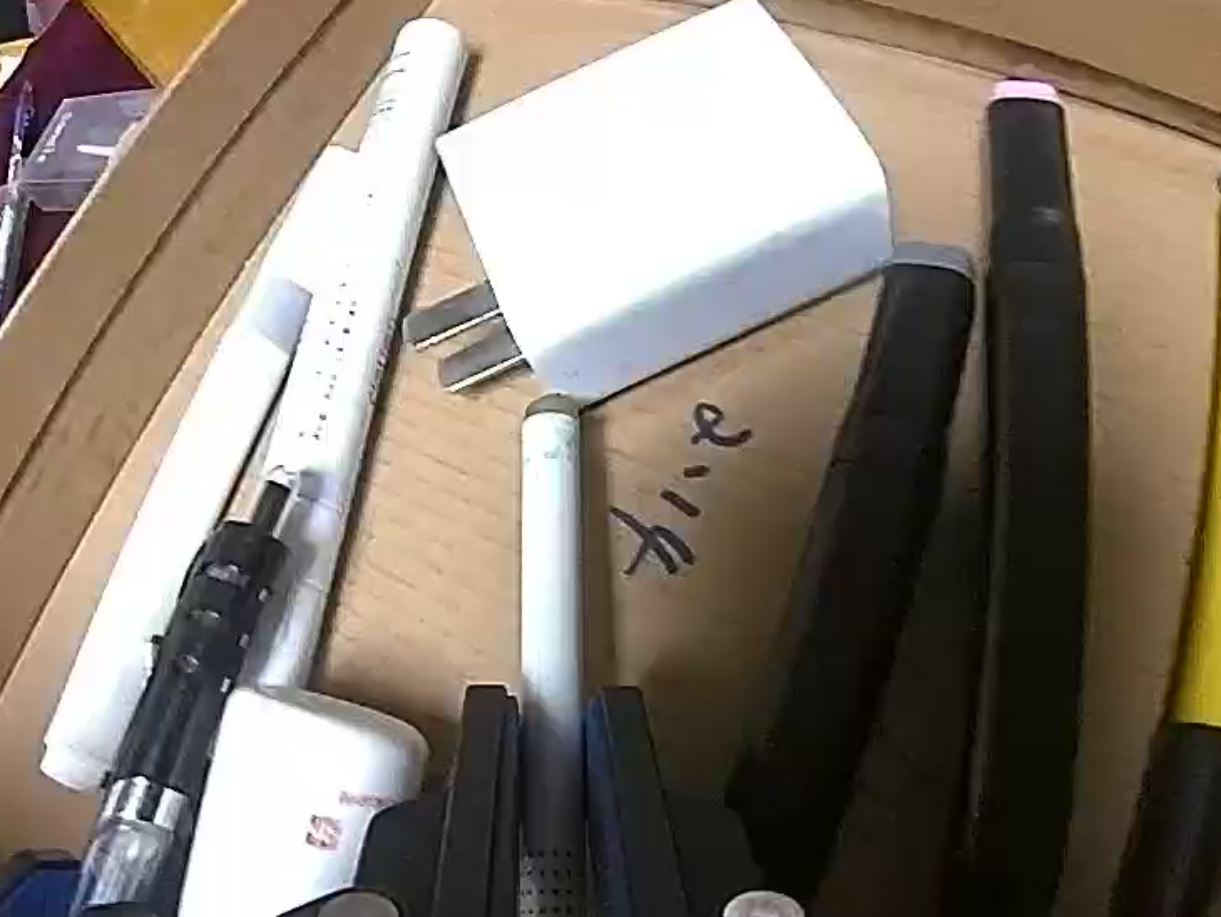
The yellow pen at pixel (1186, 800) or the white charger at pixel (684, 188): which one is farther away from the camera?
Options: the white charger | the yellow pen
the white charger
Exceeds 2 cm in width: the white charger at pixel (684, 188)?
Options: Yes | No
Yes
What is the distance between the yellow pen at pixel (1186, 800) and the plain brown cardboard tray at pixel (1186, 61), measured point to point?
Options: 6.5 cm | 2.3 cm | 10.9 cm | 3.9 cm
10.9 cm
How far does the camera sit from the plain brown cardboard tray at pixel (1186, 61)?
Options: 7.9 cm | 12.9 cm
12.9 cm
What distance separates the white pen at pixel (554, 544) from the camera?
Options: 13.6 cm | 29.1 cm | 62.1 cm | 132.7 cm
13.6 cm
